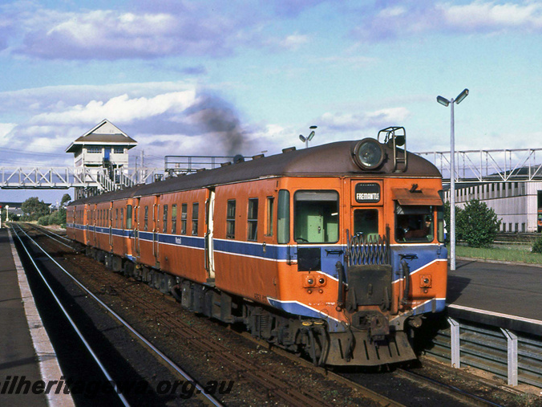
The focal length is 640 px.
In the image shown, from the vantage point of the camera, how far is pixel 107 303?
1707cm

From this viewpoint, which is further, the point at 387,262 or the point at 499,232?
the point at 499,232

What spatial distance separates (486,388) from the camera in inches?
327

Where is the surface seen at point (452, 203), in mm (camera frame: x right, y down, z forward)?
(5832, 0, 20340)

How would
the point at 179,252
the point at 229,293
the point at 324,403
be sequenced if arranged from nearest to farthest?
the point at 324,403 → the point at 229,293 → the point at 179,252

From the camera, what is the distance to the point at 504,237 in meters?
46.1

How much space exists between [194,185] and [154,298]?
547 cm

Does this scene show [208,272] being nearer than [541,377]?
No

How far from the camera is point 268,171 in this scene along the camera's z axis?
31.7 feet

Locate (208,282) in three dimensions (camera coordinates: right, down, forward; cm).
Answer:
(-124, 155, 1263)

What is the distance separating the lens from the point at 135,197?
2015 centimetres

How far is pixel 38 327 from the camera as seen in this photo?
39.1 ft

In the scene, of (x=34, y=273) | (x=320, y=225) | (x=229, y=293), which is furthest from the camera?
(x=34, y=273)

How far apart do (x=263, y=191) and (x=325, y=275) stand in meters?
1.66

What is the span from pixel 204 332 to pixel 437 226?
5345 mm

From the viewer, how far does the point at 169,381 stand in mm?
9061

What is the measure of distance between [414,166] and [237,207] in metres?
3.06

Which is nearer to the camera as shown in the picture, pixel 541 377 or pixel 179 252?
pixel 541 377

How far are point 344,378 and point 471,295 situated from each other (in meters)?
4.40

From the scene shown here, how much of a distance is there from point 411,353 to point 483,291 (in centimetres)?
449

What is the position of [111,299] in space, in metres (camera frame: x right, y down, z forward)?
(-4.49, 2.68, 18.08)

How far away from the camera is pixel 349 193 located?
913cm

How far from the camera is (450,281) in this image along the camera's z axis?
595 inches
